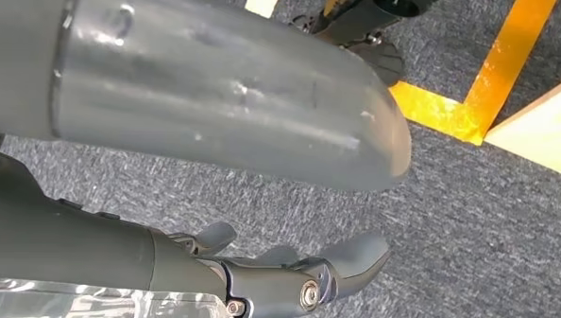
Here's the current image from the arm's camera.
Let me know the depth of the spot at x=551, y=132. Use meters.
About 0.530 m.

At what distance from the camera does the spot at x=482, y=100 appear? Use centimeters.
About 74.5 cm.

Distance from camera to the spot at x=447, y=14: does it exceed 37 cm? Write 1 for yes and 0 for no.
1

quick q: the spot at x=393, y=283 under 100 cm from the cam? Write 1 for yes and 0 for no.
1

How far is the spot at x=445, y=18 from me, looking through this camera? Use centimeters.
About 77.4 cm.

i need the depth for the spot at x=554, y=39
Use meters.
About 0.728 m.

